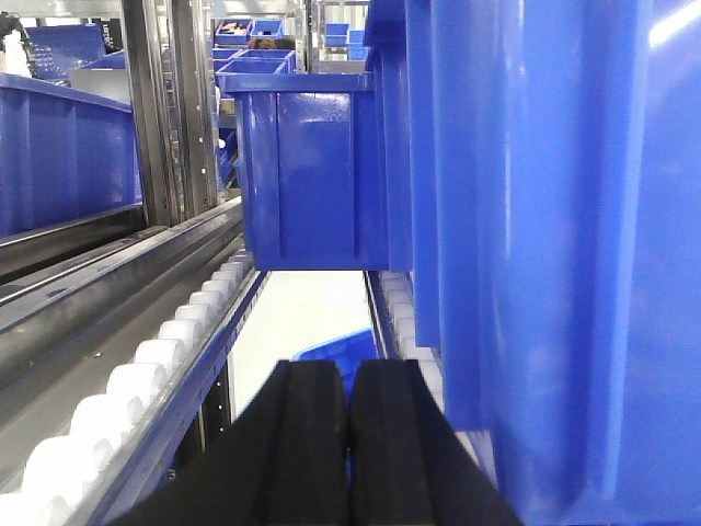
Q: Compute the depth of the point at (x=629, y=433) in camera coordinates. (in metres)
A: 0.149 metres from the camera.
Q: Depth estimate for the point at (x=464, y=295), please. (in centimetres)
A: Maybe 18.4 centimetres.
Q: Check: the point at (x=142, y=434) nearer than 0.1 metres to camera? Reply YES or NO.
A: NO
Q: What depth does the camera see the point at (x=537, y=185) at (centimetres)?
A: I'd say 13.6 centimetres.
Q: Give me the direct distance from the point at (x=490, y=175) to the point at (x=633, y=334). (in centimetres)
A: About 5.5 centimetres.
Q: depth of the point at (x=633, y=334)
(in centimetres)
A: Around 14.1 centimetres.
